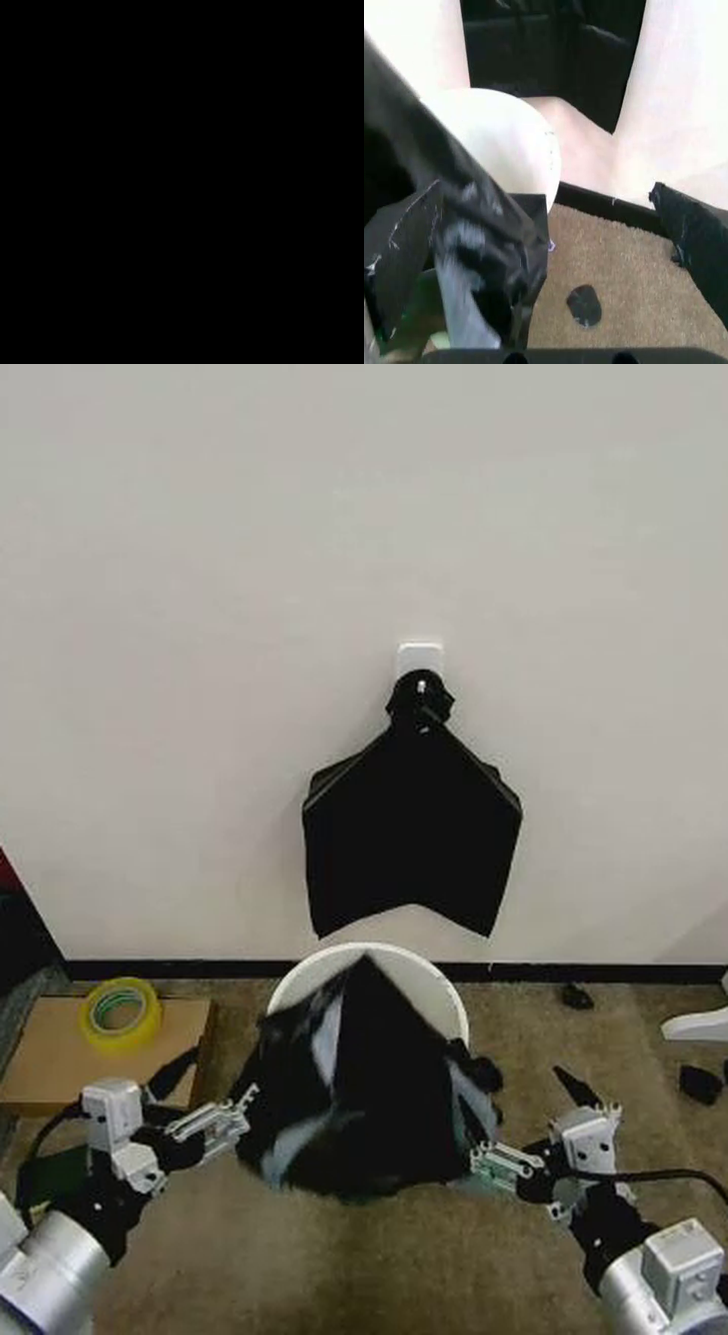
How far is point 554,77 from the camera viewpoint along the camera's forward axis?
18.67 inches

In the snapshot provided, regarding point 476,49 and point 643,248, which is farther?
point 643,248

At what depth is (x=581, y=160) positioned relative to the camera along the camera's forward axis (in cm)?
56.9

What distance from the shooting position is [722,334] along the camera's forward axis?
49.1 centimetres

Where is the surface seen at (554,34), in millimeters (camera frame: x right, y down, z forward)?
(14, -192, 430)

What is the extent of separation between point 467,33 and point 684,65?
14.43 inches

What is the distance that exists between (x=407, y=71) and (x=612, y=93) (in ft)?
1.580

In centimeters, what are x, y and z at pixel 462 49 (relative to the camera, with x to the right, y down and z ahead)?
(-17.9, -21.1, 50.6)

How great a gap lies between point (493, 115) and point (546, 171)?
13.9 cm

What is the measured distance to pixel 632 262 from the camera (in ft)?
1.851

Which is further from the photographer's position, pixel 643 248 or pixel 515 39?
pixel 643 248

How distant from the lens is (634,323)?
48.8 cm

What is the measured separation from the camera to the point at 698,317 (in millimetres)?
507

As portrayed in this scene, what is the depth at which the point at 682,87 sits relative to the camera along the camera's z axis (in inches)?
17.34

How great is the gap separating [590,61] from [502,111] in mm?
160

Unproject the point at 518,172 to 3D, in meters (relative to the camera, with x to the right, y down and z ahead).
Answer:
(-0.047, -0.012, 0.405)

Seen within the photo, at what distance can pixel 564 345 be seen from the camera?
0.450 m

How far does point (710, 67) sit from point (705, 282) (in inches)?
16.29

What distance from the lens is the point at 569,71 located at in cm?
45.3

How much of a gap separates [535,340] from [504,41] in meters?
0.411
